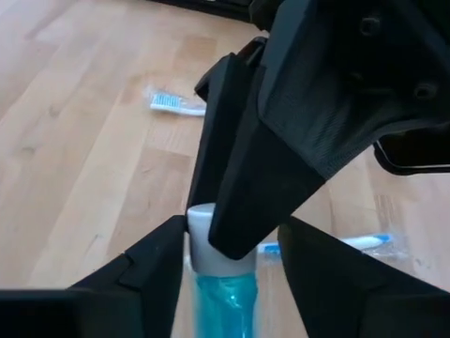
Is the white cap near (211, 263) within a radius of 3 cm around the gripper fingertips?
yes
